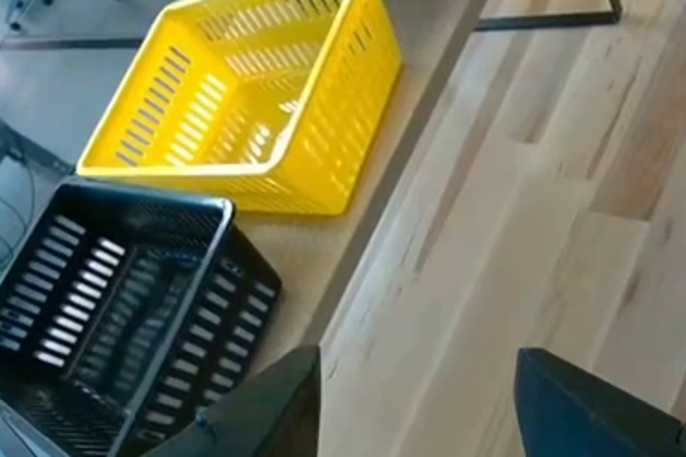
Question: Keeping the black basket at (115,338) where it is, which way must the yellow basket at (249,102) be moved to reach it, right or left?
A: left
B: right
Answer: A

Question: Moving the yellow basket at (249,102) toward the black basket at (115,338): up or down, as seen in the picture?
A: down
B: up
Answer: A

